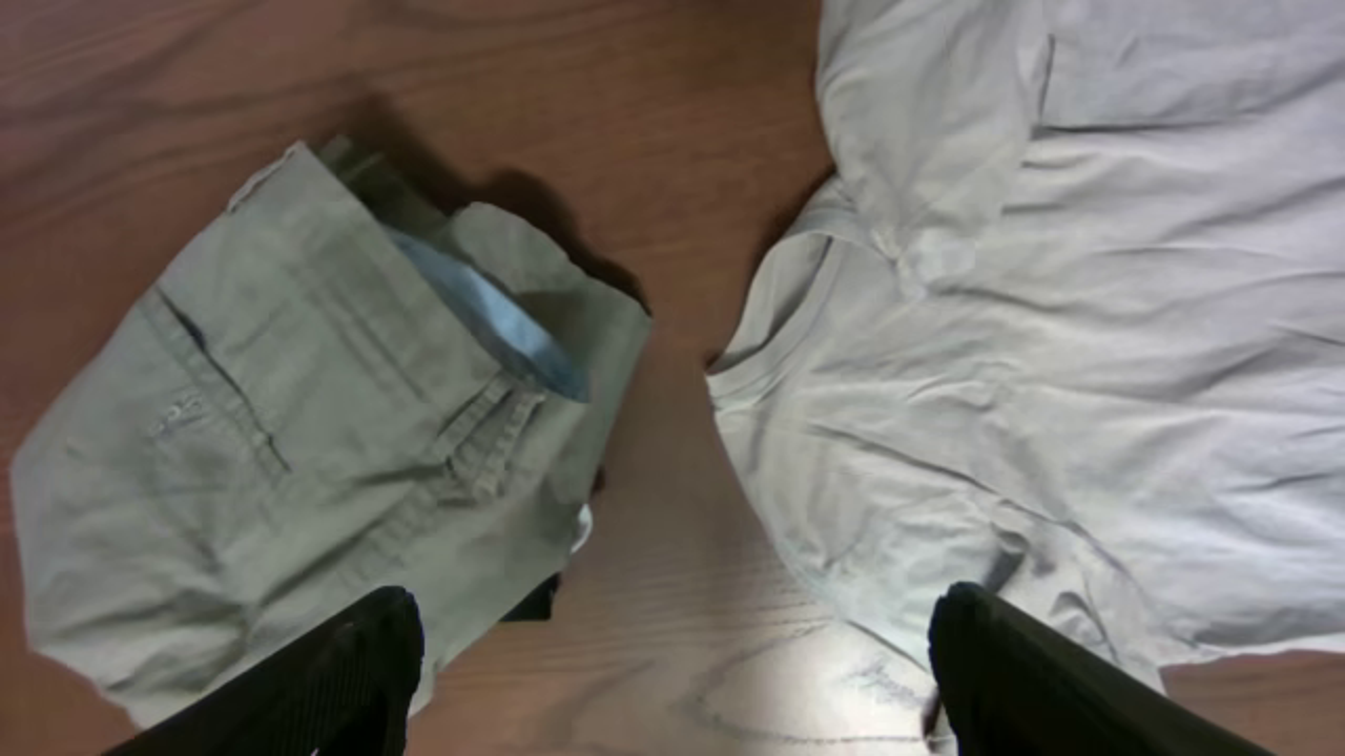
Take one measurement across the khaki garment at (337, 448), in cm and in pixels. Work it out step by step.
Physical size ≈ 28.6 cm
Endpoints: (126, 707), (522, 223)
Apparent size = √((522 − 126)² + (707 − 223)²) = 625 px
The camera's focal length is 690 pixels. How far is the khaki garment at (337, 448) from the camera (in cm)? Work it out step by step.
Distance from the camera = focal length × physical size ÷ apparent size = 690 × 28.6 ÷ 625 = 31.6 cm
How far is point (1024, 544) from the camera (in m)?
0.38
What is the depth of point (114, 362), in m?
0.33
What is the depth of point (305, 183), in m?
0.34
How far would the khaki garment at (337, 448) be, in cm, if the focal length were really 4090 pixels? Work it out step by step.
Distance from the camera = focal length × physical size ÷ apparent size = 4090 × 28.6 ÷ 625 = 187.2 cm
